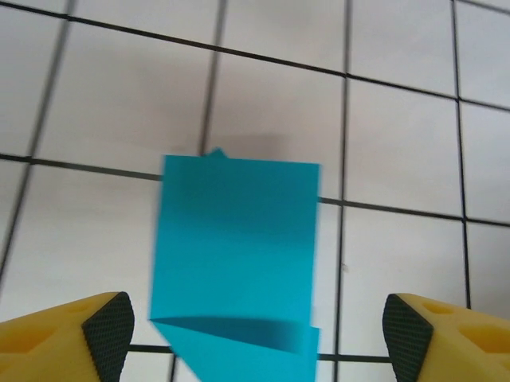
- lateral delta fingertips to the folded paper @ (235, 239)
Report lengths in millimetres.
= left 12
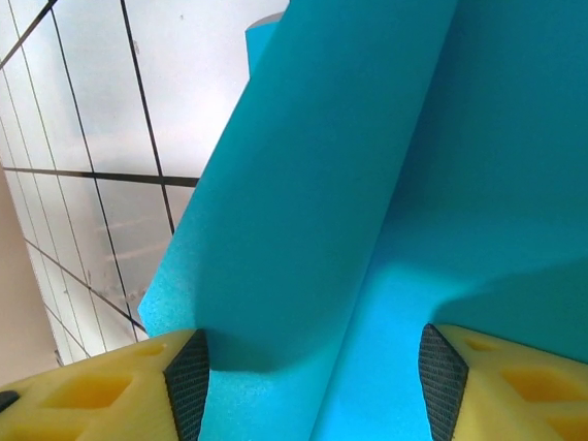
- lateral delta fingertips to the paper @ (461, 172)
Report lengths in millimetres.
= right 28
